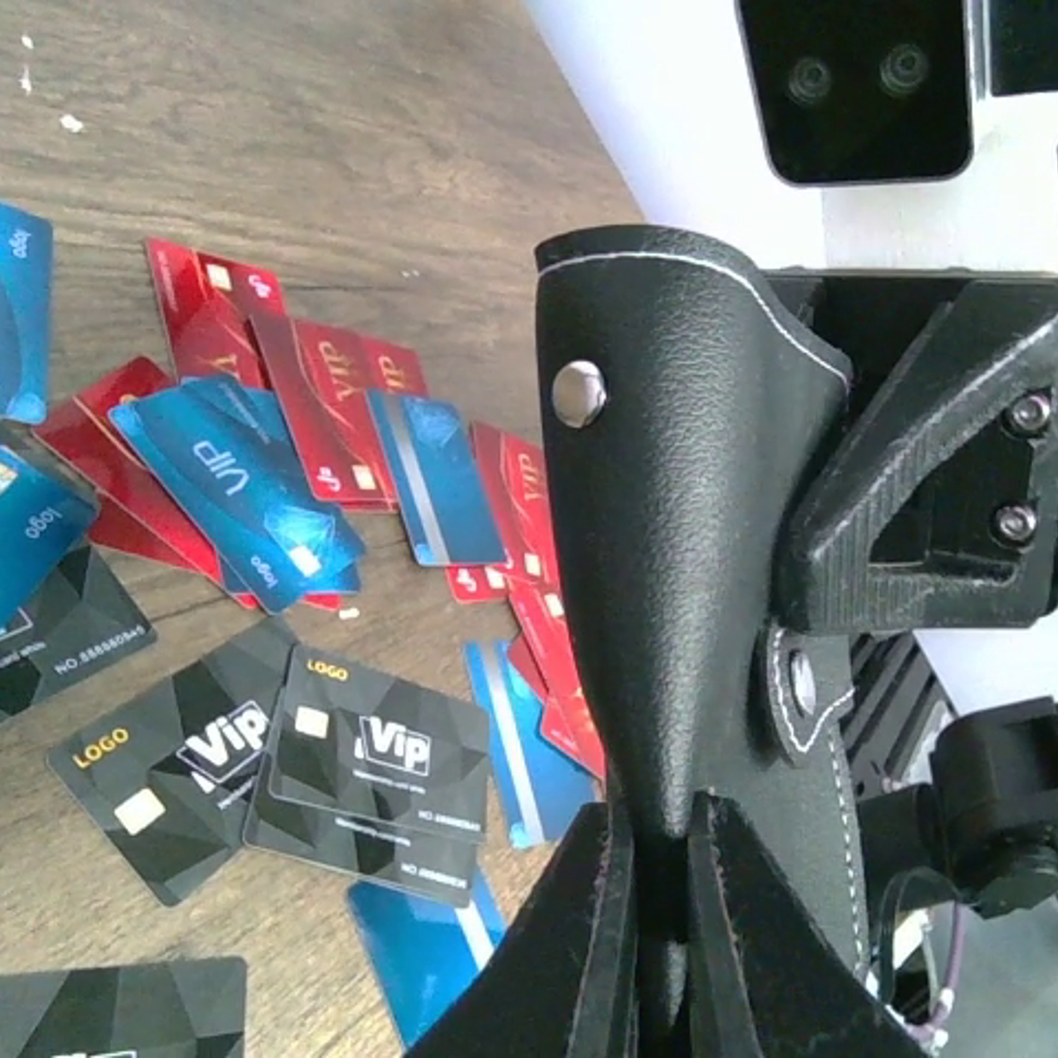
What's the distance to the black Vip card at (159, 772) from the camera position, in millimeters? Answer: That's 245 millimeters.
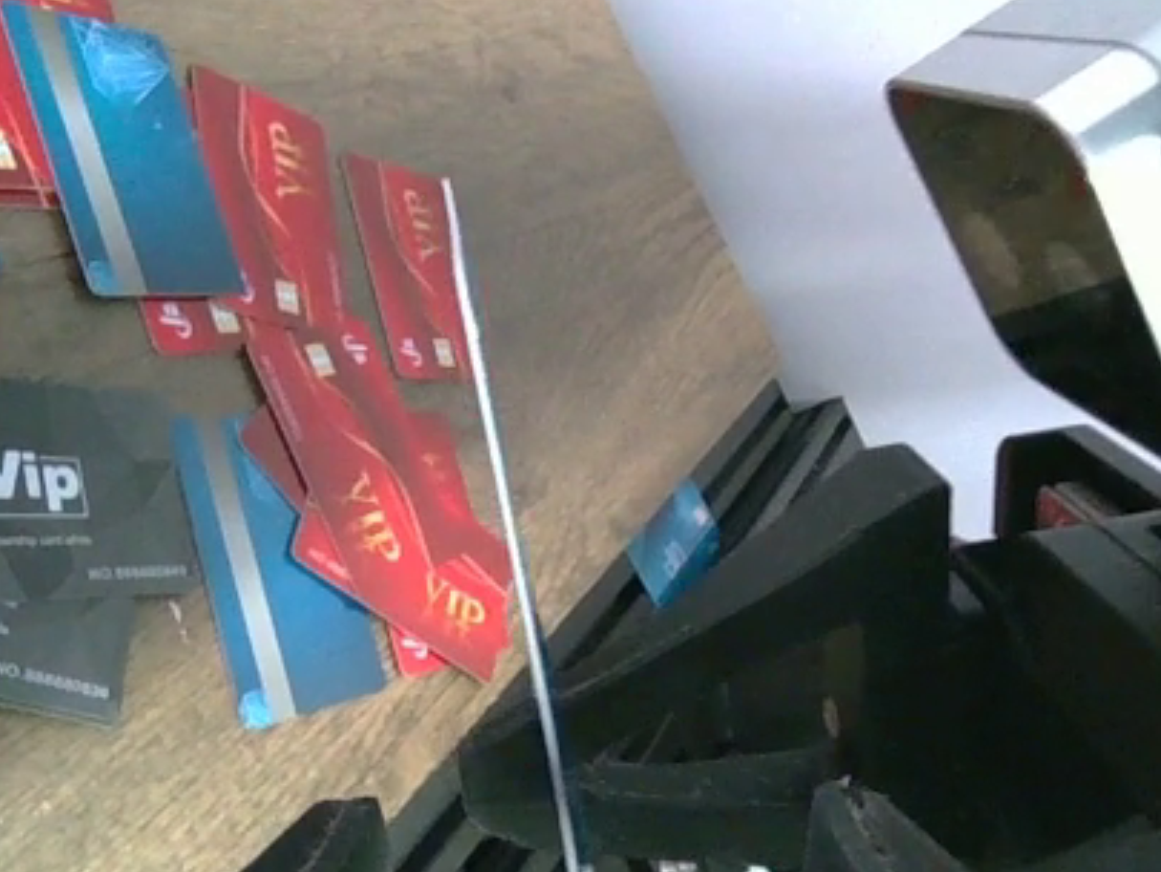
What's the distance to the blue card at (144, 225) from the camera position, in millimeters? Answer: That's 311 millimeters.
